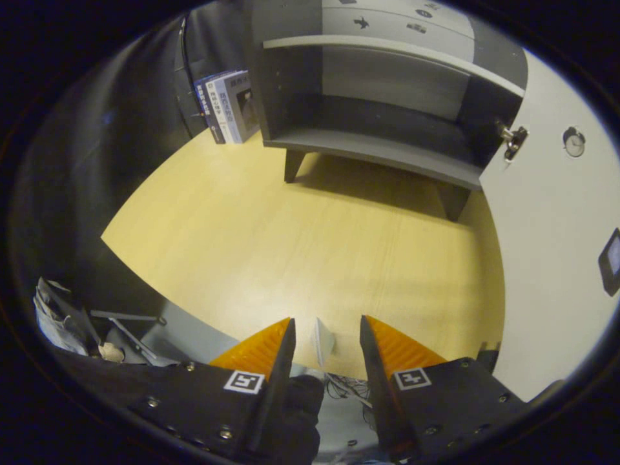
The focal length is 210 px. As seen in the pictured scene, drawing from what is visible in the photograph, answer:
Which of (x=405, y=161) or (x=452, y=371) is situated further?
(x=405, y=161)

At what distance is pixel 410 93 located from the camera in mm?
375

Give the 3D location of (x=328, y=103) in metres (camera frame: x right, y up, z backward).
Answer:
(0.035, 0.348, -0.406)

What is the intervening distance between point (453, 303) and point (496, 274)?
0.372 feet

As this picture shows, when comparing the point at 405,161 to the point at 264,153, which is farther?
the point at 264,153

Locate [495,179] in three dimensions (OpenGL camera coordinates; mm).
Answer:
(232, 81, -182)

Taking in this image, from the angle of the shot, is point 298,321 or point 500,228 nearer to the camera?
point 500,228

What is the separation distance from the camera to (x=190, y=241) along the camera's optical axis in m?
0.369

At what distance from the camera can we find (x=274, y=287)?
30.0cm

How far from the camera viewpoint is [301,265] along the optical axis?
0.314 metres

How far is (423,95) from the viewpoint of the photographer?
1.187 feet

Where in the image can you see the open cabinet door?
[555,258]

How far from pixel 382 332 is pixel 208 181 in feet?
1.637

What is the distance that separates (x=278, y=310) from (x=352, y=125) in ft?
1.226

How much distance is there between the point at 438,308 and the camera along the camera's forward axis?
0.247m

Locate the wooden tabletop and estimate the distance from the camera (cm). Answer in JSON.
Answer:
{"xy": [324, 245], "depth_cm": 32.8}

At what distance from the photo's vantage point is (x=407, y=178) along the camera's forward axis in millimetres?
394

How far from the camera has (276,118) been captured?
27.9 centimetres

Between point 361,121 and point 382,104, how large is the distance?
0.154 metres
